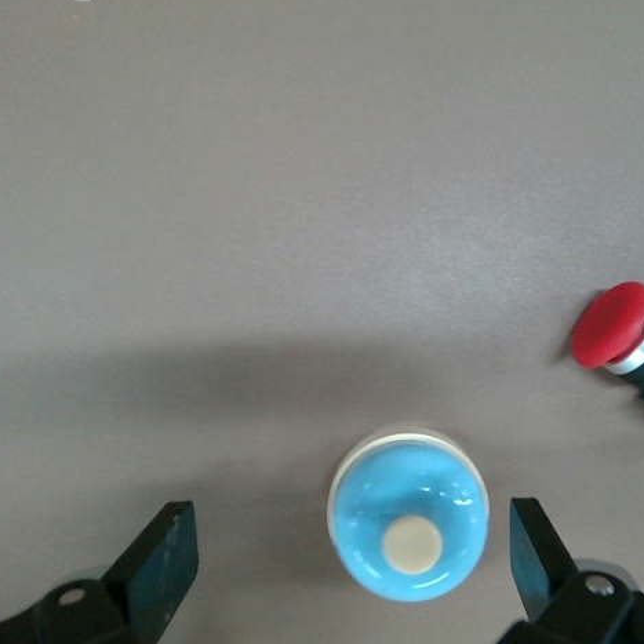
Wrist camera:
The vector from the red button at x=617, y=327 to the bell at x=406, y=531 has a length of 10.4 cm.
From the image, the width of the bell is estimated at 5.9 cm.
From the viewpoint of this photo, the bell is 18.2 cm away.
